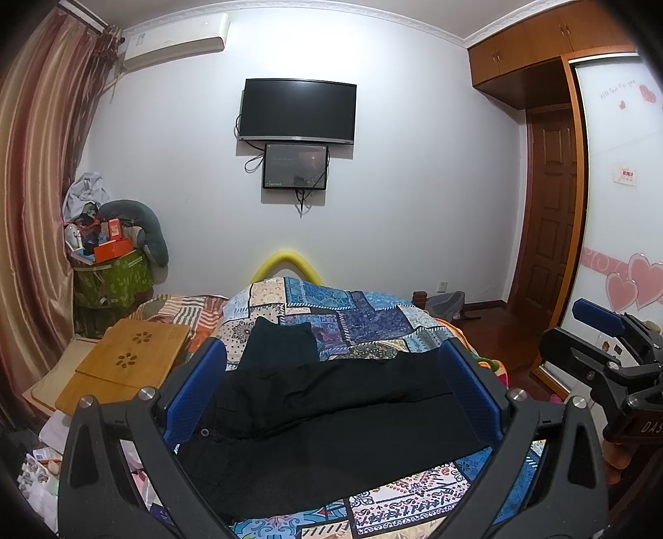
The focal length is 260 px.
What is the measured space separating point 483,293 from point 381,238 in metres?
1.264

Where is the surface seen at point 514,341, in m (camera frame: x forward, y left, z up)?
(1.573, -1.447, -0.585)

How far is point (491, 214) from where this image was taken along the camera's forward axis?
1892mm

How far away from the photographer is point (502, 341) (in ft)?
5.207

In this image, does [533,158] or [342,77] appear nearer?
[342,77]

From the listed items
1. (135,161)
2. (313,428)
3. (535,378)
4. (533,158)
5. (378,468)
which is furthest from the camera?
(533,158)

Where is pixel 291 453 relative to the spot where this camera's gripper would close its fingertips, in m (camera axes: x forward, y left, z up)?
(0.177, 0.061, -0.250)

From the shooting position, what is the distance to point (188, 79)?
1.167 metres

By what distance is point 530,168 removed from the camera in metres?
1.696

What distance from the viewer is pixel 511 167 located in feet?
5.881

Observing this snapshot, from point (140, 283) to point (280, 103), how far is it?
1.438 m

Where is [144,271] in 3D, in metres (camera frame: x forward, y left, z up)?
(1.369, 1.258, -0.028)

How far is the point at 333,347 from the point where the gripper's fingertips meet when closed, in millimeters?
588

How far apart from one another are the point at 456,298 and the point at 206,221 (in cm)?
187.7

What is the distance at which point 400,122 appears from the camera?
60.36 inches

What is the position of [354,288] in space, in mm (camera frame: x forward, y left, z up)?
(1852, -159, -154)

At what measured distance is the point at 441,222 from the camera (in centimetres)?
182.5

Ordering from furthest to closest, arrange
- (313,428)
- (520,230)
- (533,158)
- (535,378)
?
(520,230) → (533,158) → (535,378) → (313,428)

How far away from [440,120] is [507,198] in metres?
0.988

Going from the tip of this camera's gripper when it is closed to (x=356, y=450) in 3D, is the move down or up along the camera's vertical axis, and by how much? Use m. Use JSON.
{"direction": "down", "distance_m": 0.239}

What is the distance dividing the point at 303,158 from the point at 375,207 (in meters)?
0.593

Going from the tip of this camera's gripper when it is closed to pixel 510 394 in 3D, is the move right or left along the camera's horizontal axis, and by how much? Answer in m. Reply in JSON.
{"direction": "right", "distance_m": 0.064}

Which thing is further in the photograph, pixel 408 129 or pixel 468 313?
pixel 468 313

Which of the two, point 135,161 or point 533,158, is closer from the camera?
point 135,161

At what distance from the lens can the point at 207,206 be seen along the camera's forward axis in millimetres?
1482

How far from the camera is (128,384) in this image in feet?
1.502

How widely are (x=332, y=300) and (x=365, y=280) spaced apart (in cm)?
93.4
